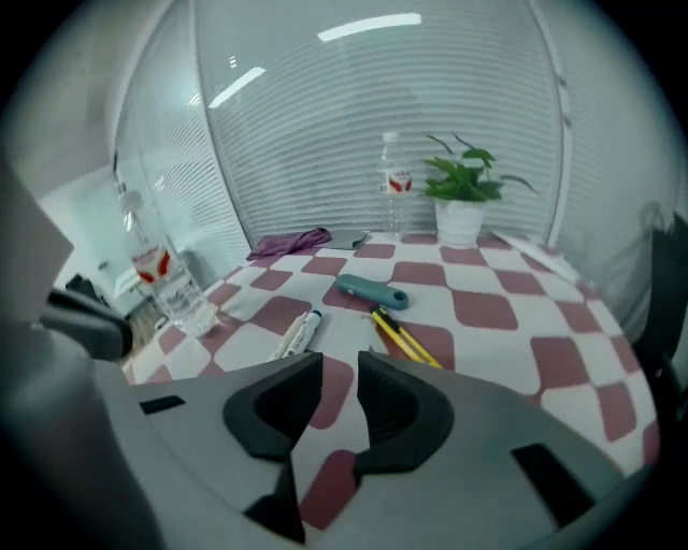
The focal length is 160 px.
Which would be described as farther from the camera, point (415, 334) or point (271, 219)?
point (271, 219)

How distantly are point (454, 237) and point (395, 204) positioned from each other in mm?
139

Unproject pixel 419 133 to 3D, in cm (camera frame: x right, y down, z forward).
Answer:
(18.7, -33.4, 29.8)

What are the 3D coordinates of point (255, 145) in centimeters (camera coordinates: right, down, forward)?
(-29.5, -42.9, 42.7)

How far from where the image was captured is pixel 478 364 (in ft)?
0.376

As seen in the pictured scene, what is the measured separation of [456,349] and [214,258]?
116.2 centimetres

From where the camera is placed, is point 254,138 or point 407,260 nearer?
point 407,260

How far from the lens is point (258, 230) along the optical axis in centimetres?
63.3

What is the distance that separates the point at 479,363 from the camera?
0.376 feet

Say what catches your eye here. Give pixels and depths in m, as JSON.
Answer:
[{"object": "pink-and-white checked tablecloth", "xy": [484, 310], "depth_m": 0.161}]

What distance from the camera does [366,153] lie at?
0.366 m

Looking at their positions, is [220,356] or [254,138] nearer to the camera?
[220,356]

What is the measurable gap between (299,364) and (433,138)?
1.453ft

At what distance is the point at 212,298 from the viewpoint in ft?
0.940

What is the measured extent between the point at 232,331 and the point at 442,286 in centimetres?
31.3

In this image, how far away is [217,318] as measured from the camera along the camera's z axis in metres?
0.228

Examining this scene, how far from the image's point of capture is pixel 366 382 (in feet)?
0.292

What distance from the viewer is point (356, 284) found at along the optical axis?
0.225 metres
